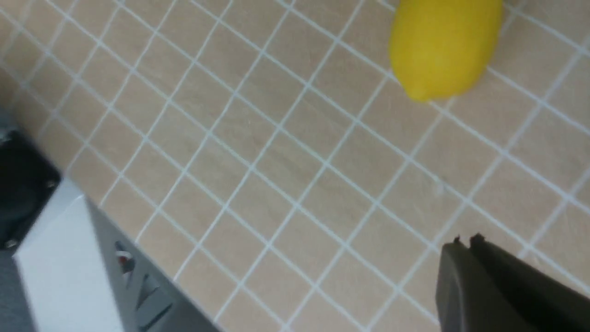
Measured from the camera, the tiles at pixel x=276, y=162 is thirty-four centimetres away.
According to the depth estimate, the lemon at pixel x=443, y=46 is twenty-five centimetres from the camera.
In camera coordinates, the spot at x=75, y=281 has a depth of forty-three centimetres.
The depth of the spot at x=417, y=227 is thirty-one centimetres.
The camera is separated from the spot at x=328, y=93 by thirty-three centimetres.
